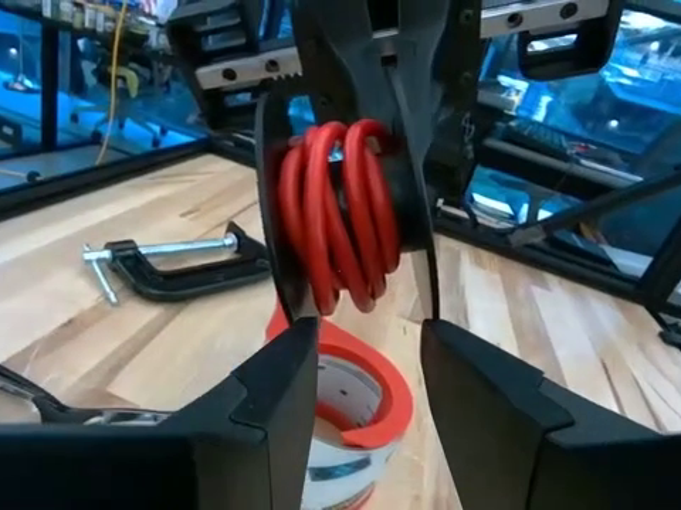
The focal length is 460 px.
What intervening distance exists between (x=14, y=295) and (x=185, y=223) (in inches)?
8.22

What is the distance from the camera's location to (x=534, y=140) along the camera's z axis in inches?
40.86

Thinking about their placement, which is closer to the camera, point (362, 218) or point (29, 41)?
point (362, 218)

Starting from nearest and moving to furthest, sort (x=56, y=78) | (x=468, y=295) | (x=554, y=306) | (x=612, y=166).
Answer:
1. (x=468, y=295)
2. (x=554, y=306)
3. (x=612, y=166)
4. (x=56, y=78)

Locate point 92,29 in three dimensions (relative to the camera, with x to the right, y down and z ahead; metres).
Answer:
(-1.121, -1.024, 2.020)

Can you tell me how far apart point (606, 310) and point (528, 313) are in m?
0.160

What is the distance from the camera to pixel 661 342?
0.600 m

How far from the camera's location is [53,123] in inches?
109.29

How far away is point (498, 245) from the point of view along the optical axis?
0.718 meters

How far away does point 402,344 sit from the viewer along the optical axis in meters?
0.418

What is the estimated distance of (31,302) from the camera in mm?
322

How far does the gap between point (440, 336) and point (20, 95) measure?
414.0cm

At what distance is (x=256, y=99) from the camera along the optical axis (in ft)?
0.715

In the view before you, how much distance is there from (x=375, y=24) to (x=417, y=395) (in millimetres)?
270

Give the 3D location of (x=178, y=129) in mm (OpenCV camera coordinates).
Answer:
(-1215, -936, 3377)

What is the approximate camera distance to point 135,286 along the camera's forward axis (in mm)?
363

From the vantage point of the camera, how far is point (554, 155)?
102.8cm

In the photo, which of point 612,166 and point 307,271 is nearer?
point 307,271

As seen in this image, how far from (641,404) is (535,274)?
27.3 cm

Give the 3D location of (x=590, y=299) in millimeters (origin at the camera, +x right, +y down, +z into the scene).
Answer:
(354, 64, 663)

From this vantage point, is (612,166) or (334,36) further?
(612,166)

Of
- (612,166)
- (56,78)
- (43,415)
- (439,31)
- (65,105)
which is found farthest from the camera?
(65,105)

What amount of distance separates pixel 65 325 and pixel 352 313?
242 mm
